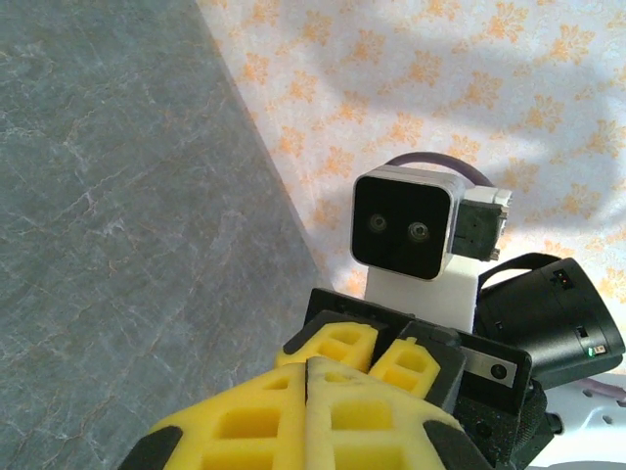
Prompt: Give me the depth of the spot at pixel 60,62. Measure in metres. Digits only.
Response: 0.330

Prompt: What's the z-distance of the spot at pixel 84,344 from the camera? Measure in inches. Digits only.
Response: 10.0

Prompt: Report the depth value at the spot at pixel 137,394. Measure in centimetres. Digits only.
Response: 27.4

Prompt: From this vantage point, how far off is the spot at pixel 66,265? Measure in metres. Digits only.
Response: 0.264

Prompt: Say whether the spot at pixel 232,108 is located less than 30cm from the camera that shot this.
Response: No.

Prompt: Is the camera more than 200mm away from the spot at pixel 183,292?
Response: Yes.

